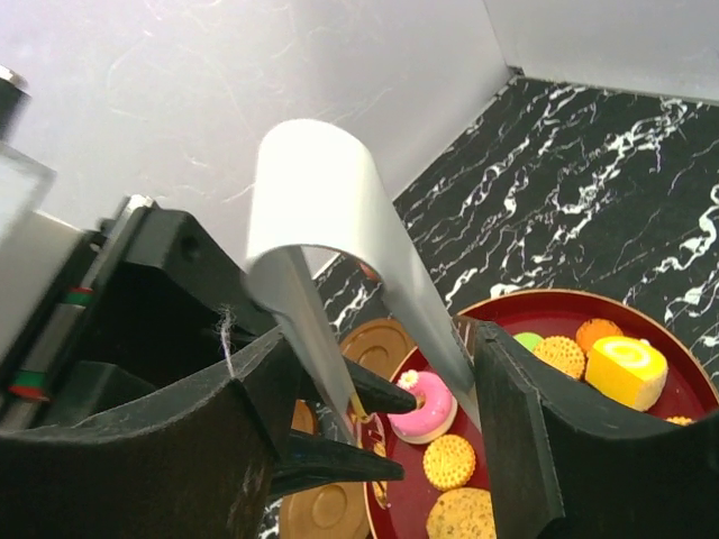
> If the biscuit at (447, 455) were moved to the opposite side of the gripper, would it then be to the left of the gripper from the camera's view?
yes
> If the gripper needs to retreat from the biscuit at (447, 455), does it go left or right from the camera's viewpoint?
left
